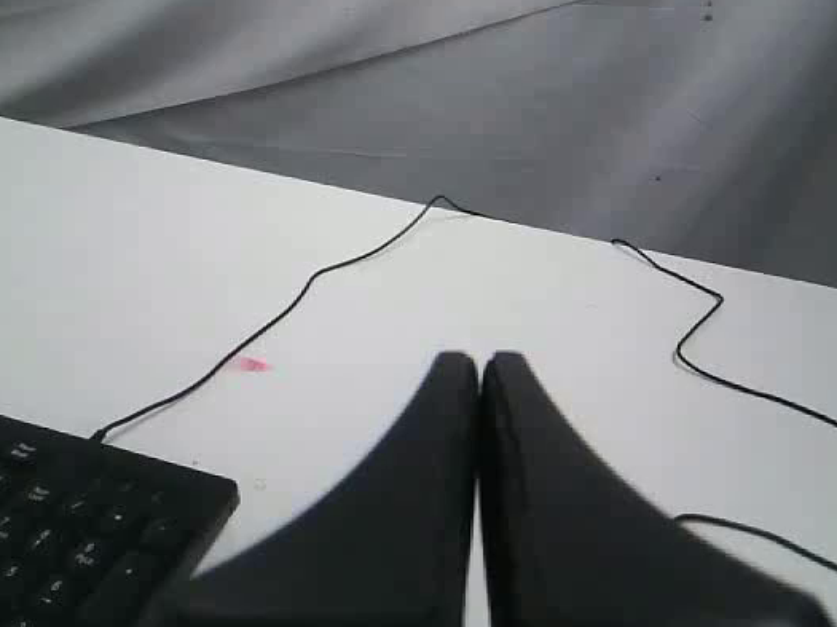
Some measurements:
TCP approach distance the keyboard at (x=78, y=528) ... 16.1 centimetres
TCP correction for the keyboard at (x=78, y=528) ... left 15.8 centimetres, down 15.3 centimetres
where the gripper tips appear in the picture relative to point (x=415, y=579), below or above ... above
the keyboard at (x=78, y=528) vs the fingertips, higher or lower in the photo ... lower
